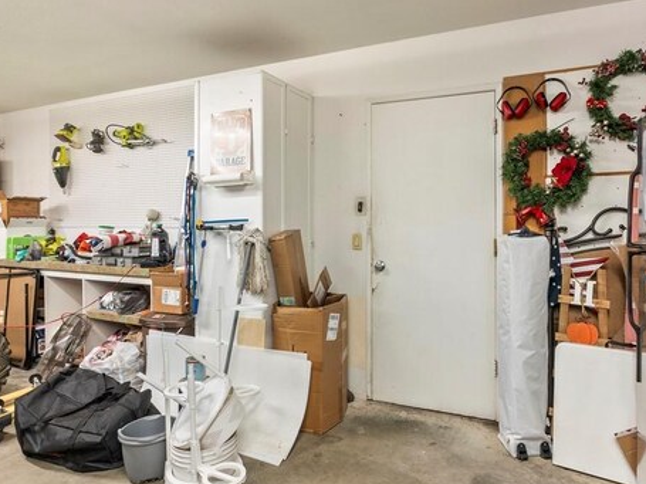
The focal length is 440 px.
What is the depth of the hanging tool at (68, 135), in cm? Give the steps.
Edges: (53, 135), (80, 135)
Real size parallel to the image plane: about 27.6 cm
Apparent size = 80 - 53 = 27 px
Depth = focal length * real size / apparent size = 440 * 27.6 / 27 = 449.8 cm
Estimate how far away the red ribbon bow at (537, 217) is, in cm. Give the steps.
Edges: (515, 217), (553, 218)
Real size parallel to the image plane: about 24.2 cm
Apparent size = sqrt((553 - 515)^2 + (218 - 217)^2) = 38 px
Depth = focal length * real size / apparent size = 440 * 24.2 / 38 = 280.2 cm
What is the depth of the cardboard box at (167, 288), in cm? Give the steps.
Edges: (169, 267), (169, 314)
Real size parallel to the image plane: about 33.7 cm
Apparent size = 314 - 267 = 47 px
Depth = focal length * real size / apparent size = 440 * 33.7 / 47 = 315.5 cm
